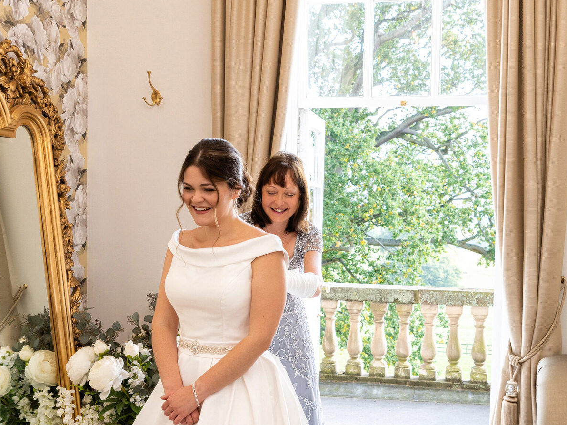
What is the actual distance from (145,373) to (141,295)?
2.16ft

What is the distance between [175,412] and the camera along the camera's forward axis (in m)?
1.63

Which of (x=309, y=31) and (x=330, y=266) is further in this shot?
(x=330, y=266)

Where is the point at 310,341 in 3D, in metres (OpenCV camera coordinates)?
(0.11, 0.51, 2.33)

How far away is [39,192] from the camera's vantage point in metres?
2.47

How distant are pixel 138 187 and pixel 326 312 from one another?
6.15 feet

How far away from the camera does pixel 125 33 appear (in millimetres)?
3041

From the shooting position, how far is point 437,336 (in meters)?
6.45

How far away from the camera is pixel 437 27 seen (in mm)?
2782

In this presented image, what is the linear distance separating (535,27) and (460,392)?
3.02 meters

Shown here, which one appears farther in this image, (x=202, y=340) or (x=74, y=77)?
(x=74, y=77)

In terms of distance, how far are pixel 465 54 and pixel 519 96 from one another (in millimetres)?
377

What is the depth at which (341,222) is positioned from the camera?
20.7ft

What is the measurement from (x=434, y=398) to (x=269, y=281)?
3386mm

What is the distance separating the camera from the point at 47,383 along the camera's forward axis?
7.61 feet

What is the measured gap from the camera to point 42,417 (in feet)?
7.32

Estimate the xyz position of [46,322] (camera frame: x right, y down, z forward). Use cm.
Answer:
(-92, 43, 242)

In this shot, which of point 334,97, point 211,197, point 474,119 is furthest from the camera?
point 474,119

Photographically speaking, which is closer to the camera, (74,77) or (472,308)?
(74,77)

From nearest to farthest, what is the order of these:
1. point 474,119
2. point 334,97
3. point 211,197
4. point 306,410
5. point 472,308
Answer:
point 211,197
point 306,410
point 334,97
point 472,308
point 474,119

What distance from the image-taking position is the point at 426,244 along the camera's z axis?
20.5ft

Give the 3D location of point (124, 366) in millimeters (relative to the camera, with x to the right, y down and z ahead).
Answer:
(-628, 615, 2426)

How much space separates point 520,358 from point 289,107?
1.49 m
